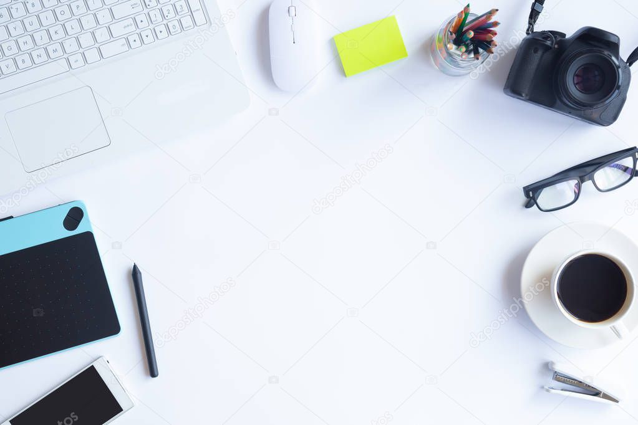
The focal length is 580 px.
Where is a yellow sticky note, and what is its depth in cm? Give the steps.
Pixel: (370, 46)
Edges: (340, 57), (400, 35)
Size in pixels = sqrt((400 - 340)**2 + (57 - 35)**2) = 64 px
Actual size ~ 7.7 cm
Depth = focal length * actual size / size in pixels = 580 * 7.7 / 64 = 69.8 cm
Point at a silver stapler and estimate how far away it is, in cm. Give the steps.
Pixel: (579, 386)
Edges: (551, 376), (619, 399)
Size in pixels = sqrt((619 - 551)**2 + (399 - 376)**2) = 72 px
Actual size ~ 9.0 cm
Depth = focal length * actual size / size in pixels = 580 * 9.0 / 72 = 72.5 cm
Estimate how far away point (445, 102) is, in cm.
70.6
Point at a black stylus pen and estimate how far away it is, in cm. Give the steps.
Pixel: (145, 321)
Edges: (133, 263), (155, 376)
Size in pixels = sqrt((155 - 133)**2 + (376 - 263)**2) = 115 px
Actual size ~ 14.3 cm
Depth = focal length * actual size / size in pixels = 580 * 14.3 / 115 = 72.1 cm
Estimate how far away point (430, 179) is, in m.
0.716
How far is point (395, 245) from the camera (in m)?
0.722
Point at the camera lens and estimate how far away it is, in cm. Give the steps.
Pixel: (590, 79)
Edges: (561, 86), (619, 71)
Size in pixels = sqrt((619 - 561)**2 + (86 - 71)**2) = 60 px
Actual size ~ 6.8 cm
Depth = focal length * actual size / size in pixels = 580 * 6.8 / 60 = 65.7 cm
